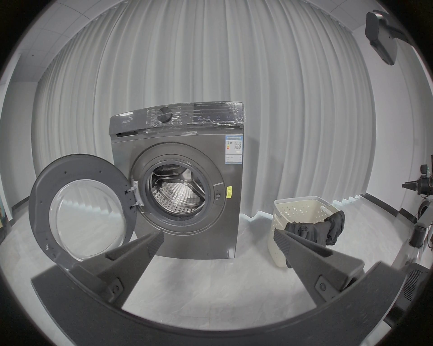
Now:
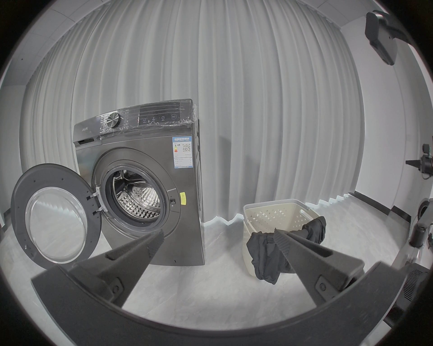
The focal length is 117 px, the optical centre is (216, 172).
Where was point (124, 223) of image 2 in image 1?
[161, 218]
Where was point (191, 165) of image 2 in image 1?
[240, 162]
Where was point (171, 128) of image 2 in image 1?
[224, 127]
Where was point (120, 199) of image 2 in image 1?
[155, 194]
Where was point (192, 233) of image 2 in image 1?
[231, 225]
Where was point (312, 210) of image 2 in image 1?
[332, 206]
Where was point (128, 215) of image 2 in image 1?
[165, 210]
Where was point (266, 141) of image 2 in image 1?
[290, 142]
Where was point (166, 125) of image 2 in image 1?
[221, 124]
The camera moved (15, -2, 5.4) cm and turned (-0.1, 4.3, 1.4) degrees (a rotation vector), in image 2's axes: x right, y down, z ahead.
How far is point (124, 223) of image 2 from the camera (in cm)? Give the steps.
In image 1: (161, 218)
Lens distortion: too large to triangulate
Depth by eye ~ 46.6 cm
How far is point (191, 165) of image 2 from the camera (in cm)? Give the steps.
In image 1: (240, 162)
Lens distortion: small
With the camera's turn undone = (240, 162) rotated by (0.1, -4.3, -1.4) degrees = (231, 161)
Parallax in x = 231 - 191 = 40 px
Pixels from centre = 231 - 216 = 15 px
Depth = (focal length * move right - pixels from centre * move ahead) / parallax = (117 * 15 - 15 * 5.4) / 40 = (1755 - 81) / 40 = 1674 / 40 = 41.9 cm
